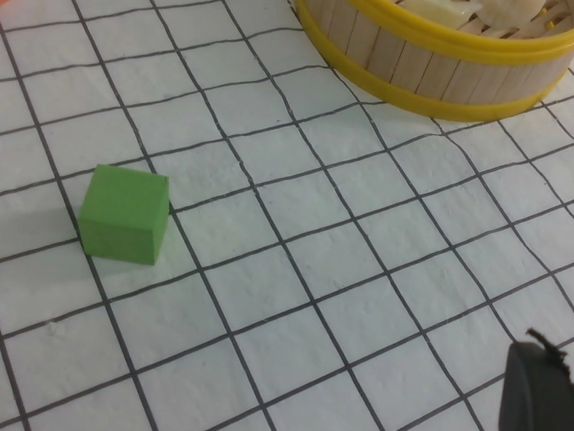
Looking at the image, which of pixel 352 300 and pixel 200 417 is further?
pixel 352 300

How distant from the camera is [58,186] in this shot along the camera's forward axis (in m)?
0.347

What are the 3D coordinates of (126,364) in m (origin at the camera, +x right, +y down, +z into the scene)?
(-0.075, 0.070, 0.296)

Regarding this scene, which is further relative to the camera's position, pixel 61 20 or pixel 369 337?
pixel 61 20

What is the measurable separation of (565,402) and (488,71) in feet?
1.085

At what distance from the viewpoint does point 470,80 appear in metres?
0.393

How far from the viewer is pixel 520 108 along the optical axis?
43.8 centimetres

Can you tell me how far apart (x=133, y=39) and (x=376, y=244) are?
0.215m

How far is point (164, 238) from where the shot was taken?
1.118 ft

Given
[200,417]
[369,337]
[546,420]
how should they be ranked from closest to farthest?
[546,420] < [200,417] < [369,337]

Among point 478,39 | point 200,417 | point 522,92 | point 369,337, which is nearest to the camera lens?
point 200,417

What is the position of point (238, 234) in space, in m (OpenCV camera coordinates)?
(-0.027, 0.011, 0.350)

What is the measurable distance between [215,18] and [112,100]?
10.9 centimetres

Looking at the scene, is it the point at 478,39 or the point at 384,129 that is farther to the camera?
the point at 384,129

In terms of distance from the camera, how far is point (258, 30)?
454 mm

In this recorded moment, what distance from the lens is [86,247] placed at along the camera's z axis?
0.319 m

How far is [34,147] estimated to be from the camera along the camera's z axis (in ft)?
1.181

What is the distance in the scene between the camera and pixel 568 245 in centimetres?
38.9

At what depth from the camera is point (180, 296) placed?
0.321 meters

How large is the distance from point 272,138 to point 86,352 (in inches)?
6.86

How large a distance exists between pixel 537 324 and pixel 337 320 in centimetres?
12.2

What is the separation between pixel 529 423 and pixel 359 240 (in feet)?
0.899

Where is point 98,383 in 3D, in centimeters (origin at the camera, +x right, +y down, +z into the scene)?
(-8.6, 7.7, 28.9)
